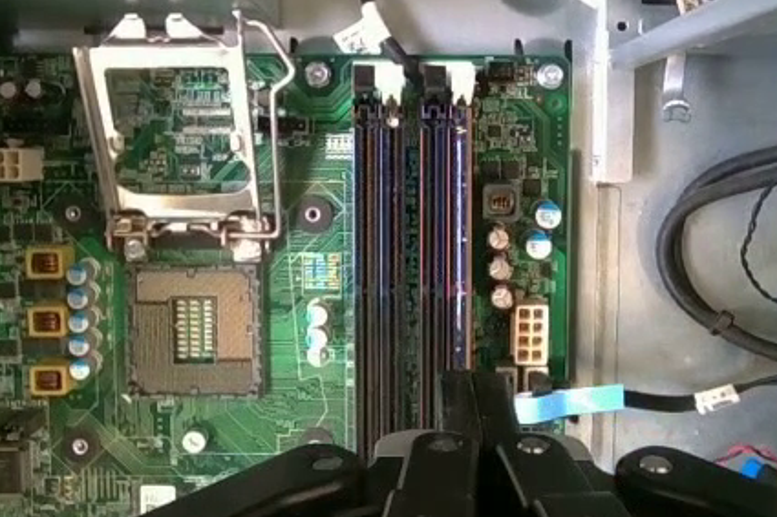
Would the open CPU socket @ (192, 304) make it through a 10 cm-wide passage? Answer yes or no. Yes
Tell me how far it is between the open CPU socket @ (192, 304) and the ram @ (456, 231). About 8.6 cm
